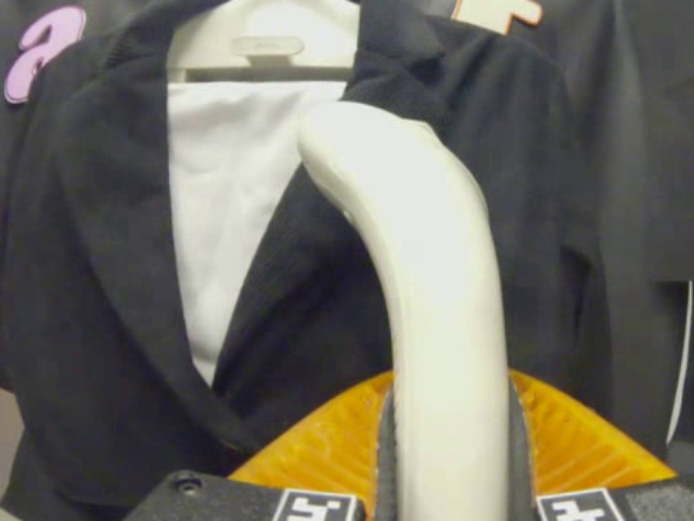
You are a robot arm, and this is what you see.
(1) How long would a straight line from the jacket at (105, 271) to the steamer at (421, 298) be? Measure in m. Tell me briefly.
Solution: They're about 0.176 m apart.
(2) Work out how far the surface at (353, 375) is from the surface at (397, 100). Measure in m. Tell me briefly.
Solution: About 0.159 m, straight-line.
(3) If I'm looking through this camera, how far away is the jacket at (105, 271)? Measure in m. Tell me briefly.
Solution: Approximately 0.213 m.
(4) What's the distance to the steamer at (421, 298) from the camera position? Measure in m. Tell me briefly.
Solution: Looks like 0.113 m.
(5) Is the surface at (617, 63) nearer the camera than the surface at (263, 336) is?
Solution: No
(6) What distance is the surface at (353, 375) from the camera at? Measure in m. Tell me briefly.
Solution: It's 0.219 m away.
